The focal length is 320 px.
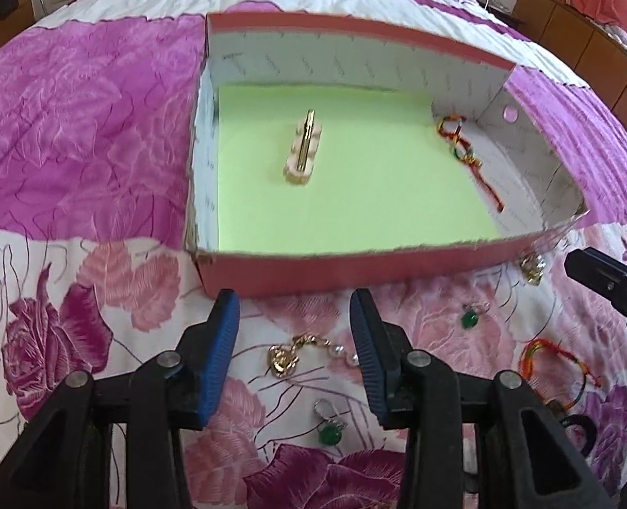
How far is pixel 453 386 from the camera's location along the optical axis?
69mm

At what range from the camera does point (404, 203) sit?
20.8 centimetres

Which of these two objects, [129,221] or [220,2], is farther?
[220,2]

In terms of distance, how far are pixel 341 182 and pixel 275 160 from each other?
4.7 centimetres

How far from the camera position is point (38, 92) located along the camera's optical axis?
0.197m

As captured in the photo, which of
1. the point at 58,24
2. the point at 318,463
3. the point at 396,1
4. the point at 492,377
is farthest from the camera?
the point at 396,1

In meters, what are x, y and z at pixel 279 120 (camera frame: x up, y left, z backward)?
(0.103, 0.026, -0.226)

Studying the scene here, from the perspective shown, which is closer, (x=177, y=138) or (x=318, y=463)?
(x=318, y=463)

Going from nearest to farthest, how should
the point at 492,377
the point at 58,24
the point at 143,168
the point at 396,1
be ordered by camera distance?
the point at 492,377, the point at 143,168, the point at 58,24, the point at 396,1

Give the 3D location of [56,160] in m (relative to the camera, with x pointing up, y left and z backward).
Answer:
(0.065, 0.190, -0.170)

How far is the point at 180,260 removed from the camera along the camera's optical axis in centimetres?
15.6

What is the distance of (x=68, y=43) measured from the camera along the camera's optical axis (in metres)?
0.262

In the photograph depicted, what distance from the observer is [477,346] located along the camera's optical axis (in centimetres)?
16.4

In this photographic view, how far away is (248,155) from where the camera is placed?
0.206 meters

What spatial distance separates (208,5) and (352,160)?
410 millimetres

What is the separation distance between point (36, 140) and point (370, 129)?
0.910ft

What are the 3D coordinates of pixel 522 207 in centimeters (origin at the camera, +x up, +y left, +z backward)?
(3.5, -18.2, -23.0)

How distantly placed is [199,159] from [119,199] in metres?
0.064

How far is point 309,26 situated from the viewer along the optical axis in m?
0.176

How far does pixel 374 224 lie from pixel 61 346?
7.50 inches

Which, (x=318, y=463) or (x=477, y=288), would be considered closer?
(x=318, y=463)

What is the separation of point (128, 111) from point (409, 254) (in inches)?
9.13

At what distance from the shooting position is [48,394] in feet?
0.332
